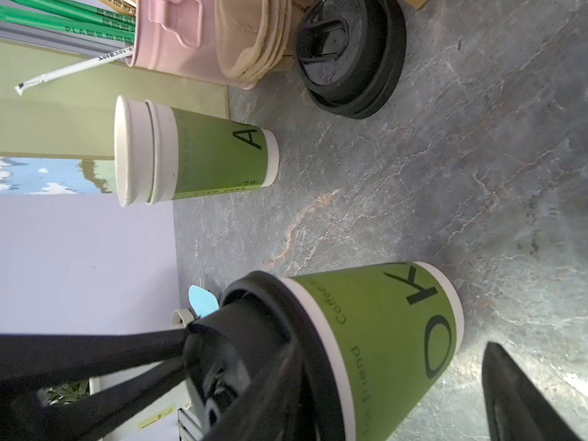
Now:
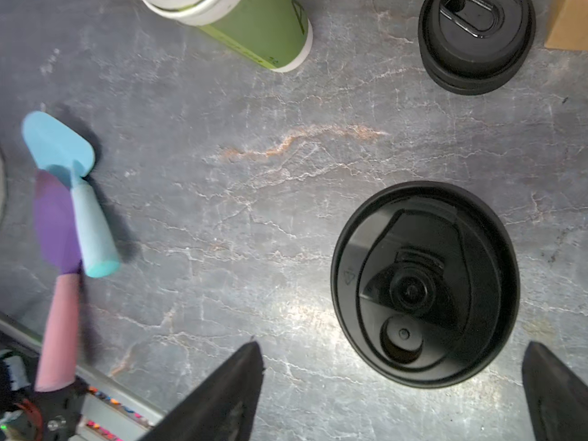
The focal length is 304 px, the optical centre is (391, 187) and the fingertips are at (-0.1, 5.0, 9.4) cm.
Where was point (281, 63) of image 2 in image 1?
[260, 180]
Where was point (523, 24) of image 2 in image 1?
[364, 13]
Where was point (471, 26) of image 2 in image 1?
[334, 53]
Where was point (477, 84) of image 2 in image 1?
[364, 98]
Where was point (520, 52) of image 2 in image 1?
[383, 39]
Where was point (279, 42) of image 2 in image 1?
[240, 168]
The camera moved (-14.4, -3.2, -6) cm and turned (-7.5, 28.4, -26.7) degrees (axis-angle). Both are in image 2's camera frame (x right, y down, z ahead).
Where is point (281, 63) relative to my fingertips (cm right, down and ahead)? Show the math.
Same point in image 1: (260, 180)
Lens distortion: small
Corrected for the turn = (260, 180) rotated by (7.5, -28.4, 26.7) degrees = (47, -7)
Disparity in x = 47 − 281 = -234 px
Pixels from centre = 47 − 391 = -344 px
Depth = (focal length × move right − pixels from centre × move ahead) / disparity = (304 × (-14.4) − (-344) × (-6)) / (-234) = (-4377.6 − 2064) / (-234) = -6441.6 / (-234) = 27.5 cm
Right of the camera ≈ -10.0 cm
Down from the camera ≈ -10.5 cm
Offset = (right, down, depth) − fingertips = (-10.0, -10.5, 27.5) − (-0.1, 5.0, 9.4) = (-9.9, -15.5, 18.1) cm
Between the fingers? no
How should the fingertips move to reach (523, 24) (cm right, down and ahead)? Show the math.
Same point in image 1: (364, 13)
Lens distortion: small
Corrected for the turn = (364, 13) rotated by (7.5, -28.4, 26.7) degrees = (305, -99)
Disparity in x = 305 − 523 = -218 px
Pixels from centre = 305 − 391 = -86 px
Depth = (focal length × move right − pixels from centre × move ahead) / disparity = (304 × (-14.4) − (-86) × (-6)) / (-218) = (-4377.6 − 516) / (-218) = -4893.6 / (-218) = 22.4 cm
Right of the camera ≈ 9.7 cm
Down from the camera ≈ -11.2 cm
Offset = (right, down, depth) − fingertips = (9.7, -11.2, 22.4) − (-0.1, 5.0, 9.4) = (9.8, -16.2, 13.0) cm
Between the fingers? no
